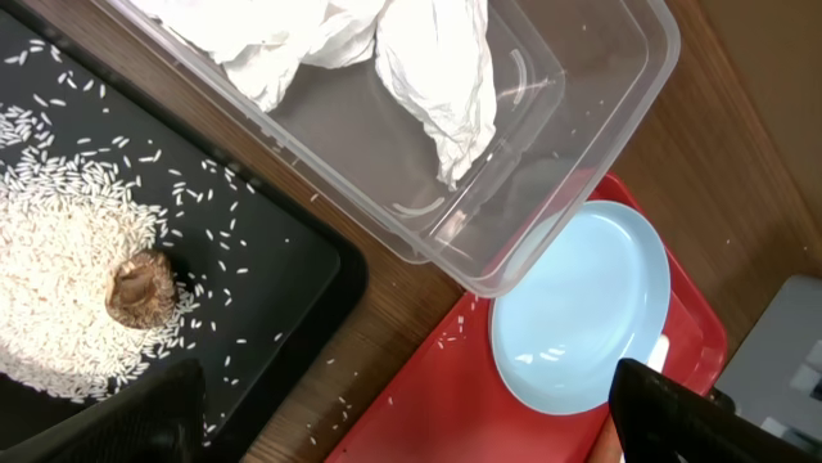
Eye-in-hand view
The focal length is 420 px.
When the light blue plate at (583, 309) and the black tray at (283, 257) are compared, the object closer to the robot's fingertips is the black tray.
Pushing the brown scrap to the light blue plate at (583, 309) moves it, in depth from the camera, farther
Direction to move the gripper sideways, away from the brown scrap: right.
